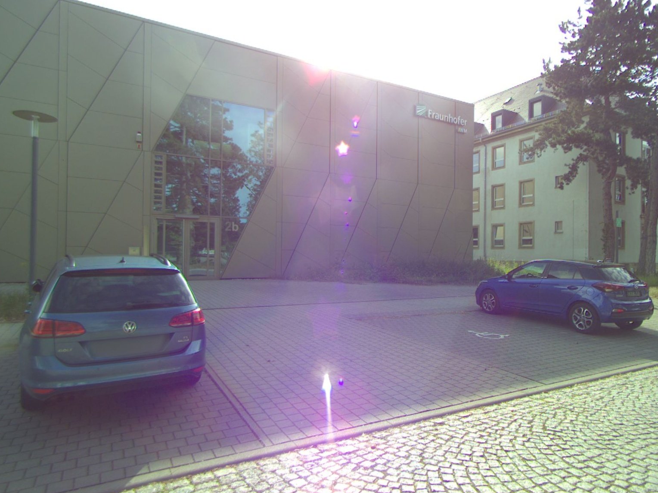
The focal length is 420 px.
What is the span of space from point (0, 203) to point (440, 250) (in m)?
19.9

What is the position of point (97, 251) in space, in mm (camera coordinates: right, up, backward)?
(-8584, -198, -16060)

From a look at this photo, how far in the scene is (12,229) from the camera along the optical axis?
14.9 meters

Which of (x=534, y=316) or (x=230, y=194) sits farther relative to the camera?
(x=230, y=194)

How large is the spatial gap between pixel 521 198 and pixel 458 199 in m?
14.8

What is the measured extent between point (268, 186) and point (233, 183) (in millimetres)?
23567

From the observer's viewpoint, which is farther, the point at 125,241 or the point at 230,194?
the point at 230,194

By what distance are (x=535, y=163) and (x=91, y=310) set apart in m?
36.8

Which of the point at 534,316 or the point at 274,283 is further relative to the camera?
the point at 274,283

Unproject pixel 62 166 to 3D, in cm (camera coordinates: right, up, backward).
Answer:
(-952, 276, -1558)

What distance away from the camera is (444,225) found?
79.2 ft

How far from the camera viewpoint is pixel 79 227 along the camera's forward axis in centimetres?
1585

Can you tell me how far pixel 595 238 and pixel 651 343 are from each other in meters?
27.7

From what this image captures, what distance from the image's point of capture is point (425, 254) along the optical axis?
66.6ft

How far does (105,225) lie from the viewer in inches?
637

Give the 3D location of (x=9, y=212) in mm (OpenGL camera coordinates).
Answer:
(-10871, 1117, -14878)

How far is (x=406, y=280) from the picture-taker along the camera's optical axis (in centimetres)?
1821

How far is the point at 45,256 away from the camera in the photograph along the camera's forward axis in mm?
15329

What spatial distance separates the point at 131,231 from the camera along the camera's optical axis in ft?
54.5

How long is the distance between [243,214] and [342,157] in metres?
5.81

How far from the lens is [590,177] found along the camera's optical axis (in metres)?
31.0

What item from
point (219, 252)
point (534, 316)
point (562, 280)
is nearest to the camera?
point (562, 280)

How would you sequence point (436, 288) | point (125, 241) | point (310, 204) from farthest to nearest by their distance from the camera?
1. point (310, 204)
2. point (125, 241)
3. point (436, 288)
